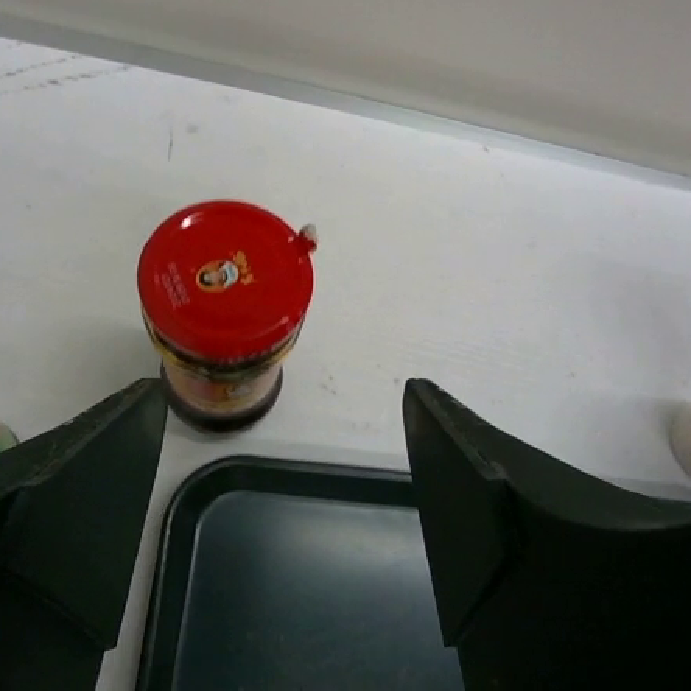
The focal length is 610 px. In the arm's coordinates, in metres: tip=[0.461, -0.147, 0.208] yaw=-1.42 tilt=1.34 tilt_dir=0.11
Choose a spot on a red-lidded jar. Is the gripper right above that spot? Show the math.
Red-lidded jar: at (224, 271)
Going straight down, the gripper lands at: (233, 516)
Error right in the picture ≈ -0.014 m
Error up in the picture ≈ 0.067 m
Picture right, in the arm's axes = (cos(yaw), sin(yaw)) = (cos(-1.42), sin(-1.42)) = (0.150, -0.989)
Picture up, in the arm's axes = (-sin(yaw), cos(yaw)) = (0.989, 0.150)
Move = error right × picture right + error up × picture up = -0.014 × (0.150, -0.989) + 0.067 × (0.989, 0.150) = (0.064, 0.024) m
New position = tip + move = (0.461, -0.147) + (0.064, 0.024) = (0.525, -0.123) m
Distance to move = √(0.064² + 0.024²) = 0.068 m
Lined up (within 0.02 m)? 0.068 ≥ 0.02, so no
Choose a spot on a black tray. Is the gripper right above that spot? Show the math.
Black tray: at (293, 578)
Going straight down, the gripper lands at: (233, 516)
Error right in the picture ≈ 0.033 m
Error up in the picture ≈ -0.031 m
Picture right, in the arm's axes = (cos(yaw), sin(yaw)) = (cos(-1.42), sin(-1.42)) = (0.150, -0.989)
Picture up, in the arm's axes = (-sin(yaw), cos(yaw)) = (0.989, 0.150)
Move = error right × picture right + error up × picture up = 0.033 × (0.150, -0.989) + (-0.031) × (0.989, 0.150) = (-0.026, -0.037) m
New position = tip + move = (0.461, -0.147) + (-0.026, -0.037) = (0.435, -0.184) m
Distance to move = √((-0.026)² + (-0.037)²) = 0.045 m
Lined up (within 0.02 m)? 0.045 ≥ 0.02, so no
